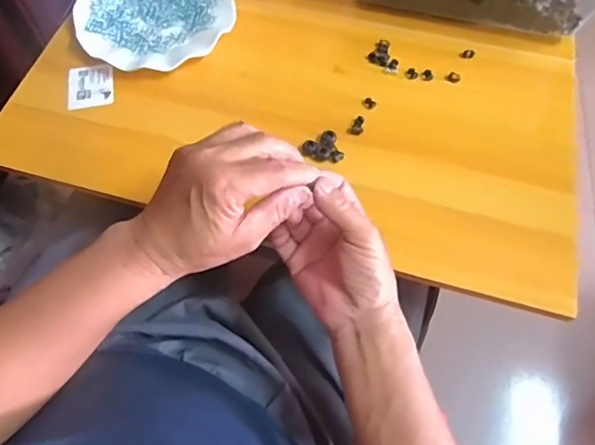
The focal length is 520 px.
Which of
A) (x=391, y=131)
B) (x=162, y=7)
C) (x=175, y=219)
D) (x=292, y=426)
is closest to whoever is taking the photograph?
(x=175, y=219)

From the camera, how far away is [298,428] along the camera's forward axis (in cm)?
48.3

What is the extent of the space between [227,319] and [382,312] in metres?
0.188

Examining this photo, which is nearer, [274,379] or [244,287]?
[274,379]

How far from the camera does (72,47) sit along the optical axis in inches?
22.64

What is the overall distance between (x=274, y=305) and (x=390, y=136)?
218 mm

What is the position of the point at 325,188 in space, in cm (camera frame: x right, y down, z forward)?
(2.1, -2.9, 40.3)

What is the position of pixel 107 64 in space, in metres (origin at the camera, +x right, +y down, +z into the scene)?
(-0.222, -0.185, 0.572)

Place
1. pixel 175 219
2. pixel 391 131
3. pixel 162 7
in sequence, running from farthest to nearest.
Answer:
pixel 162 7
pixel 391 131
pixel 175 219

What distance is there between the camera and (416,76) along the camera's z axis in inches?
22.36

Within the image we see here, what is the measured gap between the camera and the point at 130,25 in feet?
1.906

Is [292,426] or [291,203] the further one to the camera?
[292,426]

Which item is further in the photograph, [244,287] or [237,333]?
[244,287]

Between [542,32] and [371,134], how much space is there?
0.244 meters

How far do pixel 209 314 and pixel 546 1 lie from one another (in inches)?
19.95

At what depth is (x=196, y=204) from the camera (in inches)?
13.61

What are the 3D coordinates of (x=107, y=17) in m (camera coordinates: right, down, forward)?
(-0.228, -0.246, 0.580)

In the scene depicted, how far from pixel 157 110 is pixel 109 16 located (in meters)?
0.142

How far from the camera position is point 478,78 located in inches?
22.35

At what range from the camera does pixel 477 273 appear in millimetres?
485

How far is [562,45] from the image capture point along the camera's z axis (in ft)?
1.918

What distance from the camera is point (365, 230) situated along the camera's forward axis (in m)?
0.403

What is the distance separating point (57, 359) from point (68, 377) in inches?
0.83
